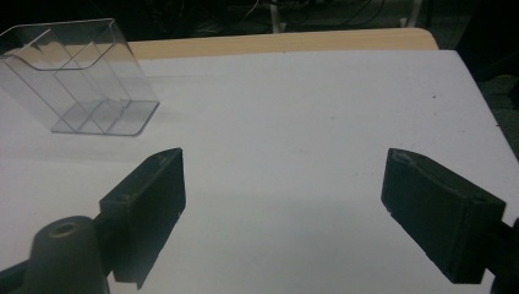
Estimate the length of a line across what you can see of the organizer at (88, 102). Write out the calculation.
Actual span ~ 12.2 cm
Edge pixels: (75, 22), (83, 132)
Span in the image = sqrt((83 - 75)**2 + (132 - 22)**2) = 110 px
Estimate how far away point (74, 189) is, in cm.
25.6
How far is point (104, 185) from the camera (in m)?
0.25
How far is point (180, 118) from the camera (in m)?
0.30
